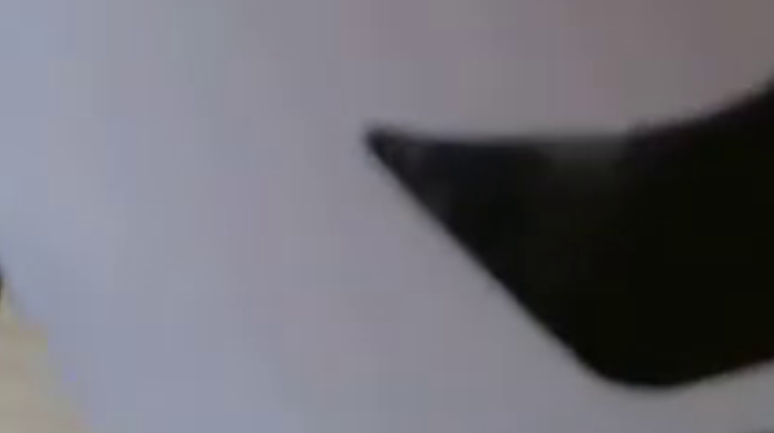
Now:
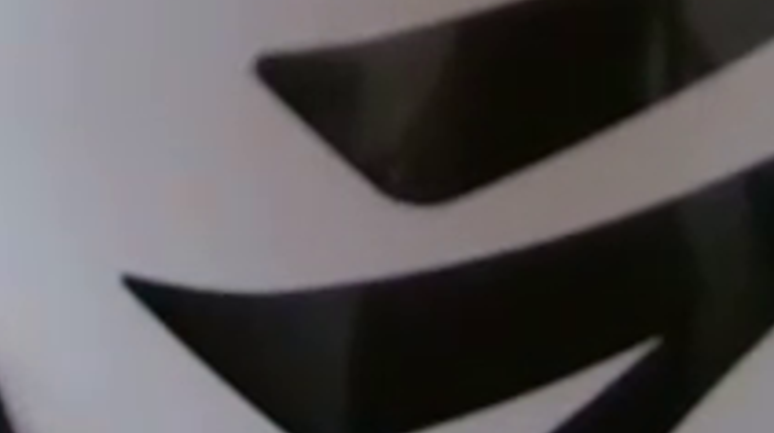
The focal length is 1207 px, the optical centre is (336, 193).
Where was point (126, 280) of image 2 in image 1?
moved
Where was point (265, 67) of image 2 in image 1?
moved
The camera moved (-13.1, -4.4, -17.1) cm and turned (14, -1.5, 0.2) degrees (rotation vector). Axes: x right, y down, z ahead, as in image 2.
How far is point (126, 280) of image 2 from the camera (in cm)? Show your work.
Same point in image 1: it moved, so can't triangulate
Estimated depth ~ 5.9 cm
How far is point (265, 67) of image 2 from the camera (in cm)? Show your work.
Same point in image 1: it moved, so can't triangulate
Estimated depth ~ 5.0 cm
